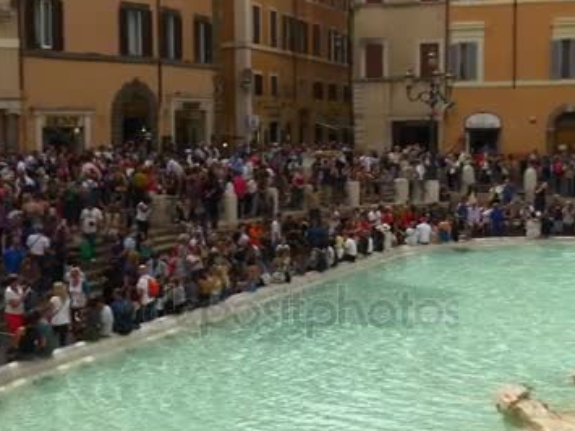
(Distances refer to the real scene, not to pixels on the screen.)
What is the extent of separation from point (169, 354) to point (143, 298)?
162 centimetres

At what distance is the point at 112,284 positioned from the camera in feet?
61.7

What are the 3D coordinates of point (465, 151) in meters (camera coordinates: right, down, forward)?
(6.78, -2.43, 42.09)

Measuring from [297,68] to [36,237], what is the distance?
30770 mm

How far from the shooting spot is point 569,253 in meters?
28.8

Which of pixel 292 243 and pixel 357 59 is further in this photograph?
pixel 357 59

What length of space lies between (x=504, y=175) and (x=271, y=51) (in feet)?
44.4

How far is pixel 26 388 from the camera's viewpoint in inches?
590

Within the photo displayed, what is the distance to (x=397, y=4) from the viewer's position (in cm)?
4347

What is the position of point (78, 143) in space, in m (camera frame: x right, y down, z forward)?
(-5.84, -2.02, 31.09)

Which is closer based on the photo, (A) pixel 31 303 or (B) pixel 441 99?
(A) pixel 31 303

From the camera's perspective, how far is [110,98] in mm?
31981

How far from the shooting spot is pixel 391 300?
21.8m

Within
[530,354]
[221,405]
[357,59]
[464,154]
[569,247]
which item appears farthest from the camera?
[357,59]

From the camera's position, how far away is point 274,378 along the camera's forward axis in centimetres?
1562

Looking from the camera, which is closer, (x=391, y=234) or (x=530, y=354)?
(x=530, y=354)

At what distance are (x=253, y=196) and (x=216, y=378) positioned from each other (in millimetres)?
11591

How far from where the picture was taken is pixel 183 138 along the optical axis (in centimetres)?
3576

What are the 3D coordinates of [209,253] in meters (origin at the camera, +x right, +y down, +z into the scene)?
(-1.52, 0.74, 21.67)

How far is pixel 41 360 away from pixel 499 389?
6.43 metres

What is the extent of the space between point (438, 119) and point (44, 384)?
29.5m

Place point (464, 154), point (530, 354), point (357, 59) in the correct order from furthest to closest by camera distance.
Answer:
point (357, 59) > point (464, 154) > point (530, 354)

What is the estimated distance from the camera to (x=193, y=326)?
19.0 meters
